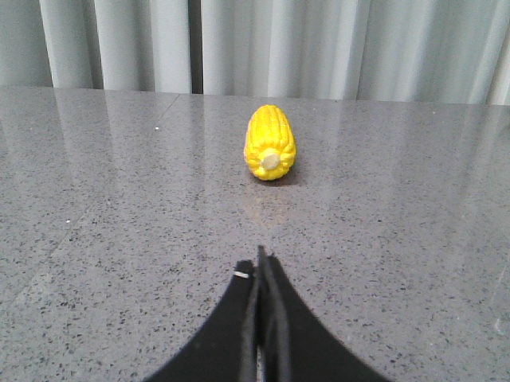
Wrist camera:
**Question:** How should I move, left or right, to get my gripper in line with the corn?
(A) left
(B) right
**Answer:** (B)

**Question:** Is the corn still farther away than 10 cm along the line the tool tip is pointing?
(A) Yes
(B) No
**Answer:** (A)

